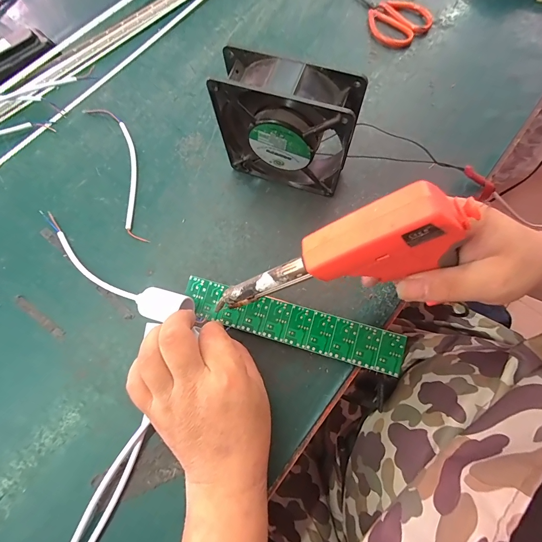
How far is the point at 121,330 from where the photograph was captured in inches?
11.60

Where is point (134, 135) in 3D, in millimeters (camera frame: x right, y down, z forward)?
(-166, -165, 368)

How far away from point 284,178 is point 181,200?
0.118 meters

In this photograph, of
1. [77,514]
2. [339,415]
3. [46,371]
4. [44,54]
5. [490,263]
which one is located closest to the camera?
[490,263]

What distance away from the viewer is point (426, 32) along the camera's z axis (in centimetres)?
39.4

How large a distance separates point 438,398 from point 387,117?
1.018ft

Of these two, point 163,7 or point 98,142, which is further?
point 163,7

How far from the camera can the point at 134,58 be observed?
0.411 m

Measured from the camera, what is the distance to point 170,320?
0.221 meters

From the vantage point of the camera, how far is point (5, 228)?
13.12 inches

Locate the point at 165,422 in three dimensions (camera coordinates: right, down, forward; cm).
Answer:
(-7.4, 10.6, 21.2)

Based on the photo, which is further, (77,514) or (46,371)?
(46,371)

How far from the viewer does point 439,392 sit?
27.5cm

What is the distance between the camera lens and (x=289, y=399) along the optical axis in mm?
270

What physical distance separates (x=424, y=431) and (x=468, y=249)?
160mm

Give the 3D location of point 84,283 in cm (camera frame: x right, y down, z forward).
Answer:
(-19.1, 1.2, 30.8)

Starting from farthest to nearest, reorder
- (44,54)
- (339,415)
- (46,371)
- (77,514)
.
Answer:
(44,54) → (339,415) → (46,371) → (77,514)

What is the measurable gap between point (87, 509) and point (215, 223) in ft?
0.897

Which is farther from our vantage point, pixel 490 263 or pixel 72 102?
pixel 72 102

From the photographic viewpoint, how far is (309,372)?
0.276 meters

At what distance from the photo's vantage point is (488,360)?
28.7 cm

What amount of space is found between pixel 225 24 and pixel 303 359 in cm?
46.3

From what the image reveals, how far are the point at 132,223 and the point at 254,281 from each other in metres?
0.183
